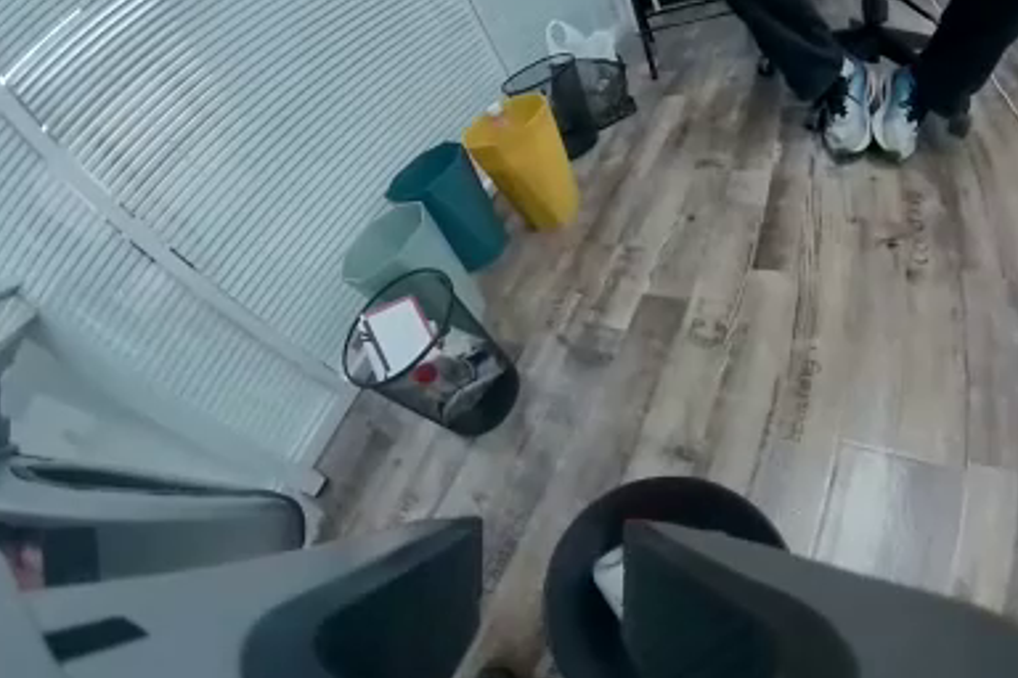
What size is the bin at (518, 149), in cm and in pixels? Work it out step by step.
True span: about 30.8 cm
Edges: (501, 110), (546, 229)
Apparent span = sqrt((546 - 501)^2 + (229 - 110)^2) = 127 px
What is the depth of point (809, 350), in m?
0.575
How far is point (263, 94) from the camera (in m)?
0.625
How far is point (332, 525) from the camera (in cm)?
73.5
